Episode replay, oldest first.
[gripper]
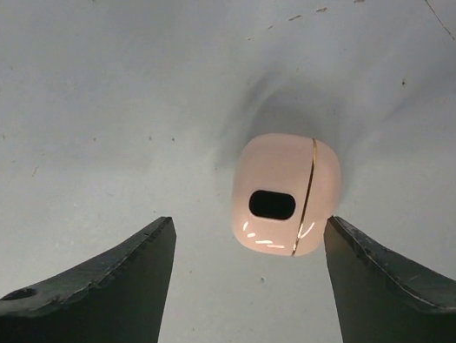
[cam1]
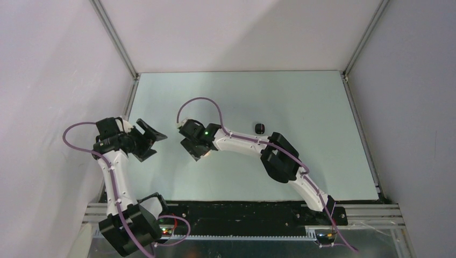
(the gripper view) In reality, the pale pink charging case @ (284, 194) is 43 mm wide.
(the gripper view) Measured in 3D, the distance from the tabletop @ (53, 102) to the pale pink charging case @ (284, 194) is 106 mm.
